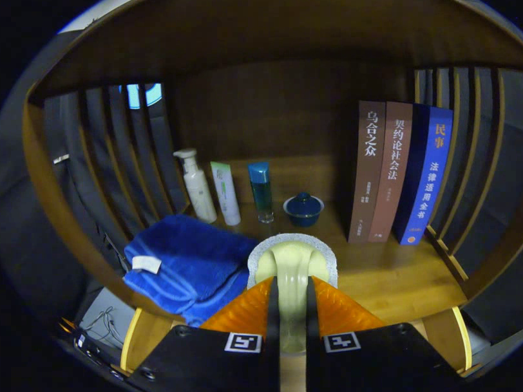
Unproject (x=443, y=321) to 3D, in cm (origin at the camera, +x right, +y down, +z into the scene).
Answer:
(24.1, 20.8, 15.4)

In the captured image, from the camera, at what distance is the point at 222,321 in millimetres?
81

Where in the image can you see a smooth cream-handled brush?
(293, 263)

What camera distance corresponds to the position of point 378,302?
22.0 centimetres

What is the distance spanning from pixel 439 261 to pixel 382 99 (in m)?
0.373

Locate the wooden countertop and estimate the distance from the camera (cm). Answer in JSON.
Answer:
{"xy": [392, 276], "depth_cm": 25.2}

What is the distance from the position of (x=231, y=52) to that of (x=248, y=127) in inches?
7.49

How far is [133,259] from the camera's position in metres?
0.266

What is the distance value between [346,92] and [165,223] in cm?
43.2

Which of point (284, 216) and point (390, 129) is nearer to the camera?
point (390, 129)

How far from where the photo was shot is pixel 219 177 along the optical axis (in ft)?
1.289

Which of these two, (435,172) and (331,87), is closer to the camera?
(435,172)

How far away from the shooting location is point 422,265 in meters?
0.249

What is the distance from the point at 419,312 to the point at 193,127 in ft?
1.871

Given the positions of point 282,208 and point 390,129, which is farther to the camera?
point 282,208

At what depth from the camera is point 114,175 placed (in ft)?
0.939

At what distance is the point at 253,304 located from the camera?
0.325ft

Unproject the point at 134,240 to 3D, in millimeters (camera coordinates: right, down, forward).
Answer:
(-209, 79, 289)

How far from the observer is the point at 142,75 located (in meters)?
0.256
